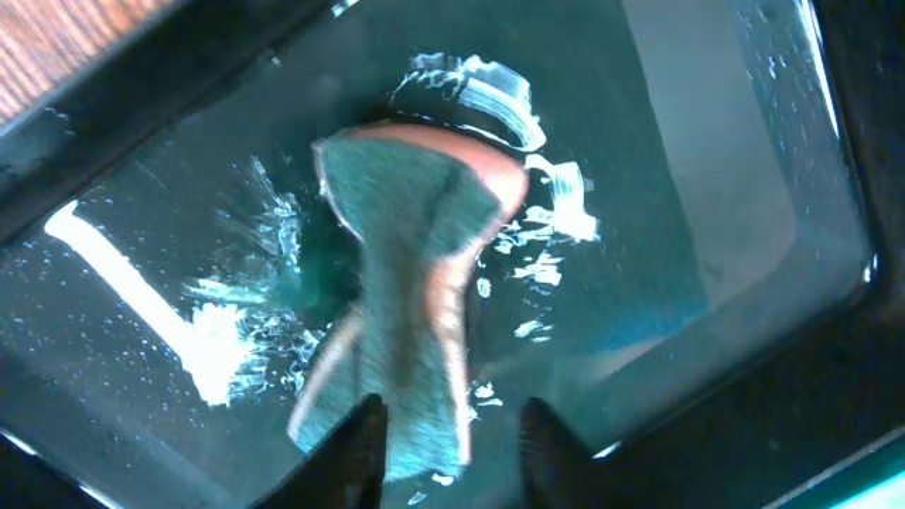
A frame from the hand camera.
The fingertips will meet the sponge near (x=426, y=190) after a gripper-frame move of 0.5cm to the left, 4.0cm up and 2.8cm forward.
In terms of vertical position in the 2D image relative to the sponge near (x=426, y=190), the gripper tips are further down.
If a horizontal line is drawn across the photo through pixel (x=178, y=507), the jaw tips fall above it.
